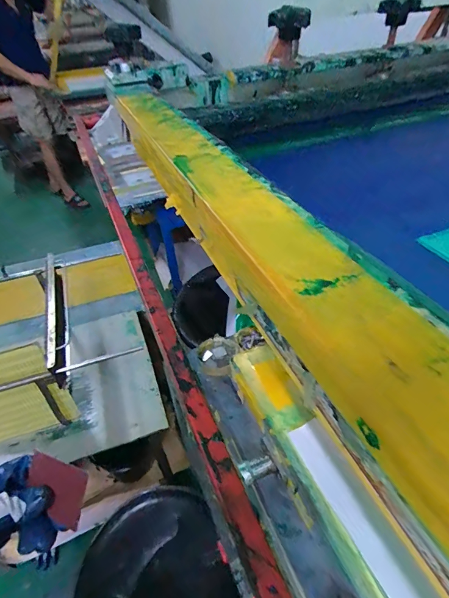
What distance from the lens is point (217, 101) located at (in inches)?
17.00

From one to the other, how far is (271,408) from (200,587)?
426mm

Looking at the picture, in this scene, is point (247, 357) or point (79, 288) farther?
point (79, 288)

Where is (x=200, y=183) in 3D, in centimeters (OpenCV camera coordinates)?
(-1.3, -6.4, 19.8)

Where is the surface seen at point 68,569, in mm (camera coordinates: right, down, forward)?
(-536, 924, 1231)

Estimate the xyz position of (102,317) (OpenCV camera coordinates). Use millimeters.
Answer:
(-434, 64, 1276)

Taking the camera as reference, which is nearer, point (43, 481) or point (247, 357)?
point (43, 481)

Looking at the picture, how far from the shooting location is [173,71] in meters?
0.384

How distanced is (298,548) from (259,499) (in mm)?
78

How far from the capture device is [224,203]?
7.18 inches

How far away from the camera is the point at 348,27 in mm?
502

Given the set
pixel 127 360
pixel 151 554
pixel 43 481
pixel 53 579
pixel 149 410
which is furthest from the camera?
pixel 53 579

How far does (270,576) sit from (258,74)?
43.6cm

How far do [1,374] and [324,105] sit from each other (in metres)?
0.813

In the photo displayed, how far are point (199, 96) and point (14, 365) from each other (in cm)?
68.6

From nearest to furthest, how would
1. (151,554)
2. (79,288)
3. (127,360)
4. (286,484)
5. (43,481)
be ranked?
(43,481) → (286,484) → (151,554) → (127,360) → (79,288)

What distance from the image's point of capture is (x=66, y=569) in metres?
1.231

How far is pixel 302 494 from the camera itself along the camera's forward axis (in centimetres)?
47.0

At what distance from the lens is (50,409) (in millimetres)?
915

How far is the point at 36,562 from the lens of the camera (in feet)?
4.035

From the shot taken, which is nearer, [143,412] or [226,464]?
[226,464]

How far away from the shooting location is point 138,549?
69.9 centimetres

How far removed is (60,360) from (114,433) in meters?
0.275
